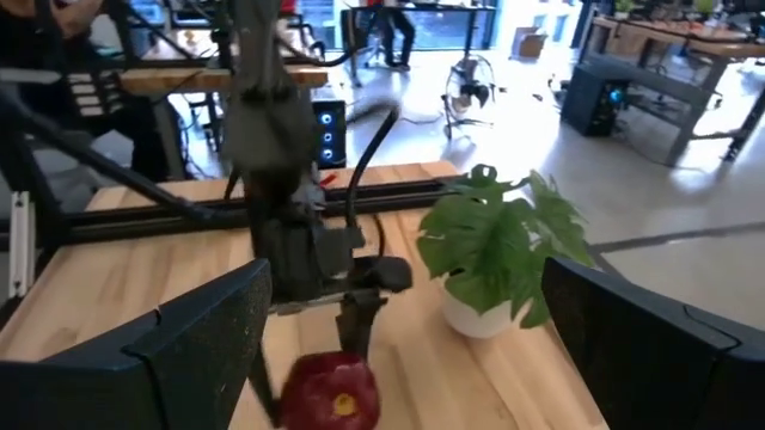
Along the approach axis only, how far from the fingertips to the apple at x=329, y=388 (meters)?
0.096

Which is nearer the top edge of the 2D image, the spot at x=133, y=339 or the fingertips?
the fingertips

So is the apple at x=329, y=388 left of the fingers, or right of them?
left

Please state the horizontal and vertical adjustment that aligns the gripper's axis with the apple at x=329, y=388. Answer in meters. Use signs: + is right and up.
[-0.044, -0.137]

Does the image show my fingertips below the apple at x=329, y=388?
no

